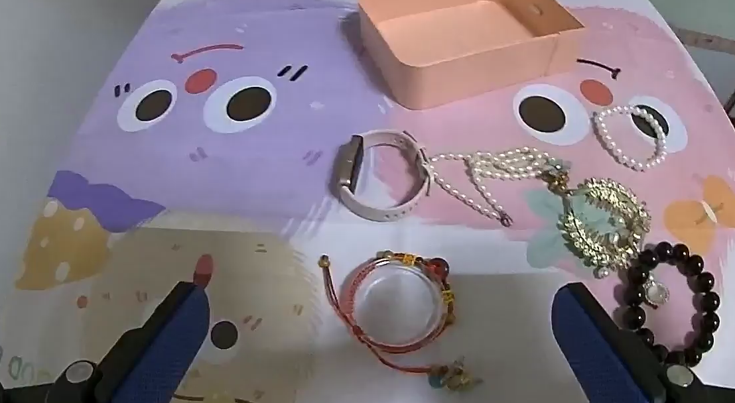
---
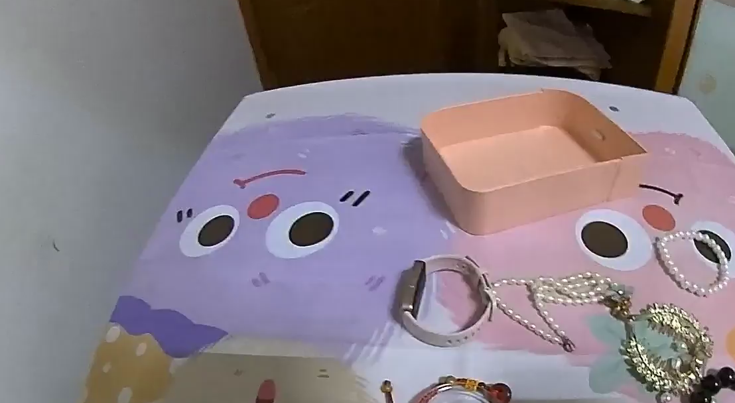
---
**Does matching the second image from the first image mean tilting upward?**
yes

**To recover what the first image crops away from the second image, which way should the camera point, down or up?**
up

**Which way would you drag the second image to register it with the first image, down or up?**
up

